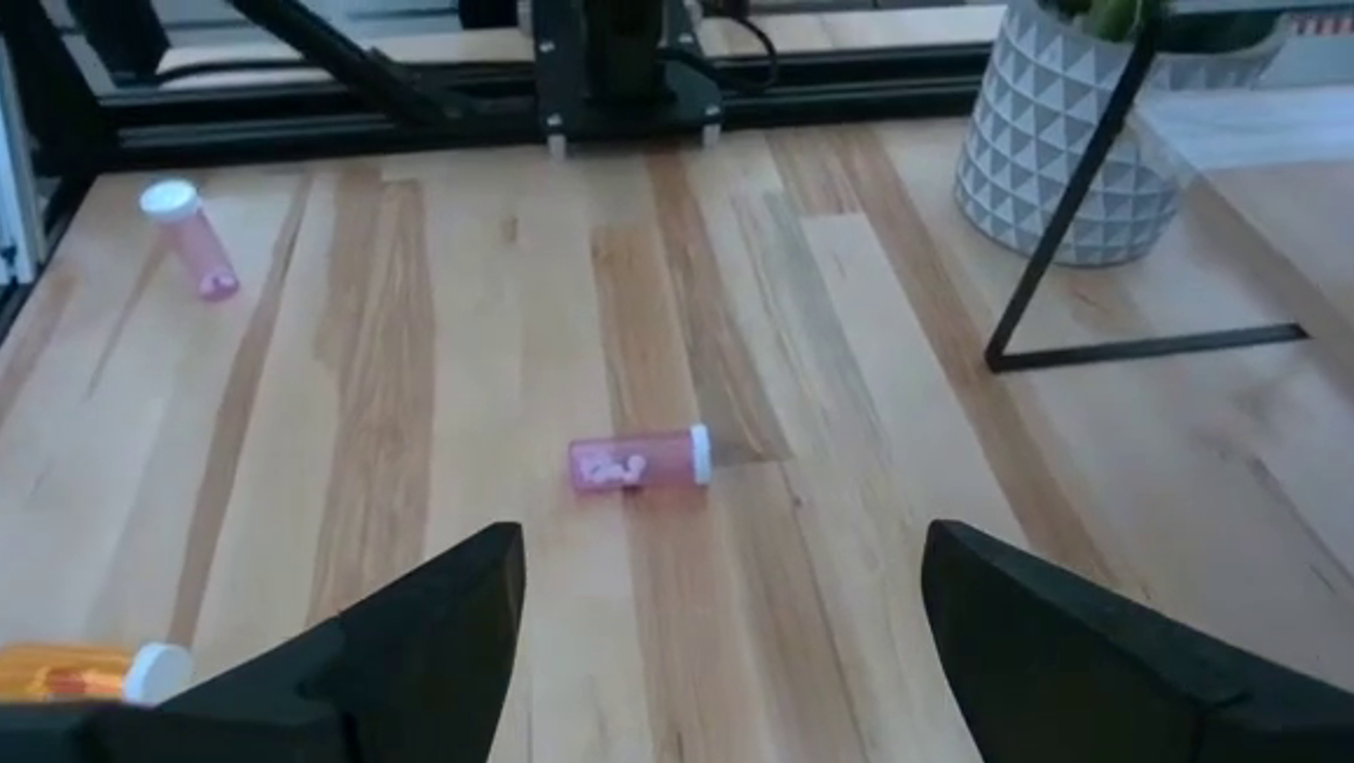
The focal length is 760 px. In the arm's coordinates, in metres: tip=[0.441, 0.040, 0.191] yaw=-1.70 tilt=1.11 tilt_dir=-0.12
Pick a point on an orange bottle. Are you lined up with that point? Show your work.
Orange bottle: at (33, 670)
Going straight down, the gripper lands: below the image
Gap right in the image ≈ -0.246 m
Gap up in the image ≈ 0.062 m
Image right, in the arm's axes = (cos(yaw), sin(yaw)) = (cos(-1.70), sin(-1.70)) = (-0.129, -0.992)
Image up, in the arm's axes = (-sin(yaw), cos(yaw)) = (0.992, -0.129)
Move = gap right × image right + gap up × image up = -0.246 × (-0.129, -0.992) + 0.062 × (0.992, -0.129) = (0.093, 0.236) m
Goal = tip + move = (0.441, 0.040) + (0.093, 0.236) = (0.534, 0.276) m
Distance to move = √(0.093² + 0.236²) = 0.254 m
Lined up (within 0.02 m)? 0.254 ≥ 0.02, so no
